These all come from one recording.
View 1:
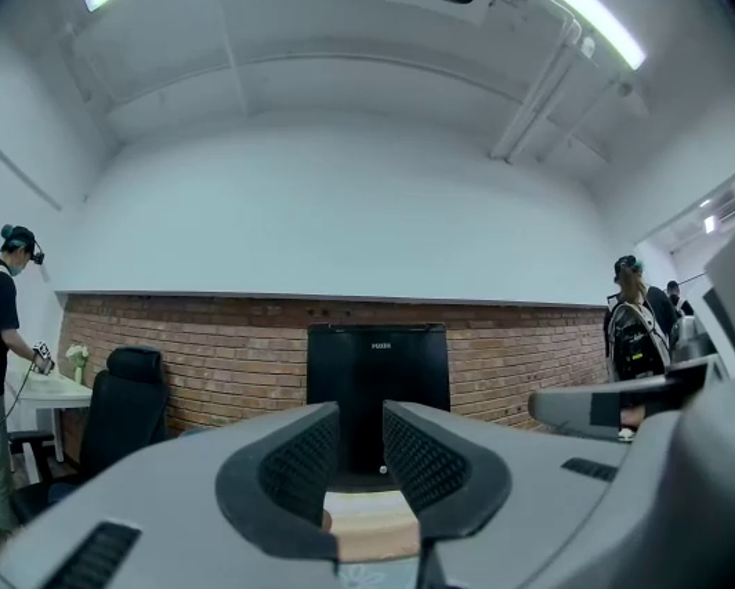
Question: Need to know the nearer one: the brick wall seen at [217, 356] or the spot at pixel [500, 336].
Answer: brick wall seen at [217, 356]

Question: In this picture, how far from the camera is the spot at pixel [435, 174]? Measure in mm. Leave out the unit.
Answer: 1346

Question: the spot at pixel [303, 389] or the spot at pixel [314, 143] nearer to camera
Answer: spot at pixel [303, 389]

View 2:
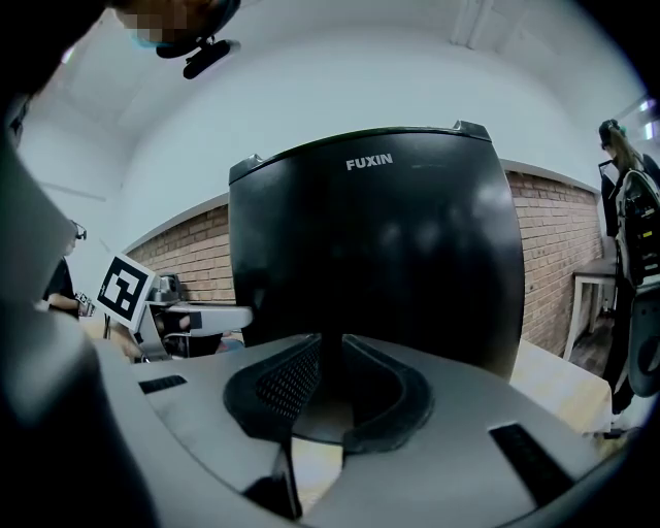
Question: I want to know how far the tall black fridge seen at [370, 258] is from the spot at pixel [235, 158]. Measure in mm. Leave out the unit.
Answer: 817

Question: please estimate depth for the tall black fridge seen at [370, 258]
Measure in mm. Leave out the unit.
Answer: 160

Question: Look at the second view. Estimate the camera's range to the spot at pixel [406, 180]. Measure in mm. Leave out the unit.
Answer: 153

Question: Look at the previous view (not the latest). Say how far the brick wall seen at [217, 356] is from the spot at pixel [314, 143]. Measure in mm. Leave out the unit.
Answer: 1532

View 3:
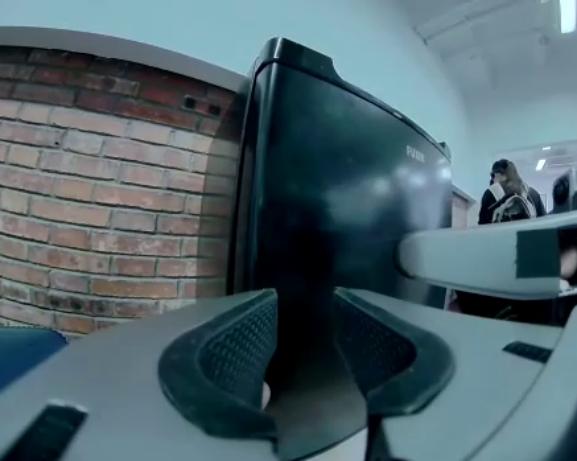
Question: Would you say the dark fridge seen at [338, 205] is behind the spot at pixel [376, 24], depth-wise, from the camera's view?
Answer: No.

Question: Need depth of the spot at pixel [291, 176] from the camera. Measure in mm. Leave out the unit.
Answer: 144

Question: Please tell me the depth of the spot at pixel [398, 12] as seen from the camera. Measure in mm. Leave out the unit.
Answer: 847

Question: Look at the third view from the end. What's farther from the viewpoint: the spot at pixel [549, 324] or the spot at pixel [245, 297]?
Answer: spot at pixel [549, 324]

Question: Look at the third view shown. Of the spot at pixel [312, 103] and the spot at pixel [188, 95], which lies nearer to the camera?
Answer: spot at pixel [312, 103]

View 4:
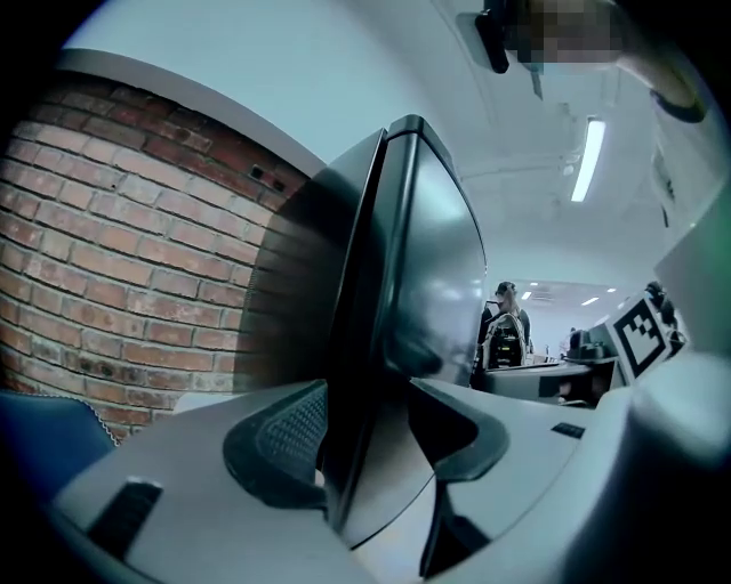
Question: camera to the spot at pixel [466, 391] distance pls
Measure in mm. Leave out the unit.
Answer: 71

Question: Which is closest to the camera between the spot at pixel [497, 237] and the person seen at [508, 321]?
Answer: person seen at [508, 321]

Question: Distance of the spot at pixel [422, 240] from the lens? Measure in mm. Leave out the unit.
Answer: 110

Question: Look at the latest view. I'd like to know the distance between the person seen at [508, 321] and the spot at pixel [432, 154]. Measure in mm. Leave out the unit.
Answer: 1390

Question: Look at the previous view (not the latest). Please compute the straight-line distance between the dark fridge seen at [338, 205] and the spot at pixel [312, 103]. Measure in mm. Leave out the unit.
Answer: 87

